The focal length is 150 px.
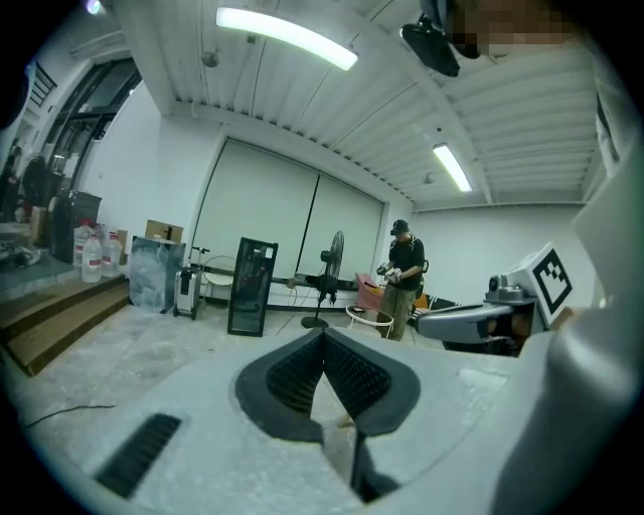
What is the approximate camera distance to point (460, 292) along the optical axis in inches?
98.10

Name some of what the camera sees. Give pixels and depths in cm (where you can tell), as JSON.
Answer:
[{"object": "standing person", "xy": [405, 278]}, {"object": "pedestal fan", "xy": [329, 271], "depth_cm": 232.7}, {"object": "black cabinet", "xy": [252, 286], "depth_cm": 150.8}]

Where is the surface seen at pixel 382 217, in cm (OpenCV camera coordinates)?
(149.4, -88.3, 360.0)

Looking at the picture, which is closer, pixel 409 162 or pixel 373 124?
pixel 373 124

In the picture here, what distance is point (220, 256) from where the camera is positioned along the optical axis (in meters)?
2.180

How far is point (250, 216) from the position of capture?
237.0 cm

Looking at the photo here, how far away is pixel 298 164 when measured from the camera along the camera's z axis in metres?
2.646

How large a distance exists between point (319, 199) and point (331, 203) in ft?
0.914

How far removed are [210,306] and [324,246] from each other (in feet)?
7.324

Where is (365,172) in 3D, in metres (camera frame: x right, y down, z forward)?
(0.931, -1.766, 3.028)

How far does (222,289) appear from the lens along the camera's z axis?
6.655 ft

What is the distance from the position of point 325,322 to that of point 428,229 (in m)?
3.352

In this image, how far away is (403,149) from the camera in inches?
81.62

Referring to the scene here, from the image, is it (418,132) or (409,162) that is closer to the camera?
(418,132)

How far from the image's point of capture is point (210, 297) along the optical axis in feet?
6.382

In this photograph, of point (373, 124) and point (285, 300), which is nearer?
point (373, 124)

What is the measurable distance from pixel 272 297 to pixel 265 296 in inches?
34.76

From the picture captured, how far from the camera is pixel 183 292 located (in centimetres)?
132.9
